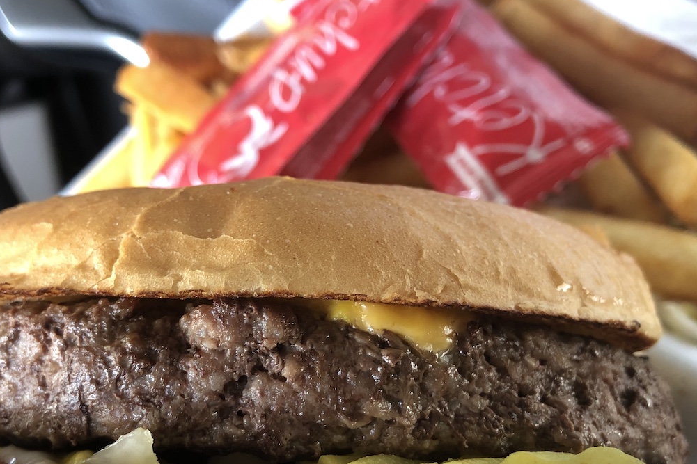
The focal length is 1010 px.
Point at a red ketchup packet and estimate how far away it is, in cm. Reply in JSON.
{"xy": [497, 116], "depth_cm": 22.0}
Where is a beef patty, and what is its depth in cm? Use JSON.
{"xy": [293, 383], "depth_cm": 14.0}
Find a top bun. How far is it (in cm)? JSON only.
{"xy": [276, 259], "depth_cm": 13.0}
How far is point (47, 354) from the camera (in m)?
0.145
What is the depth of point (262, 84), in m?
0.238
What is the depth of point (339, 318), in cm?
14.0
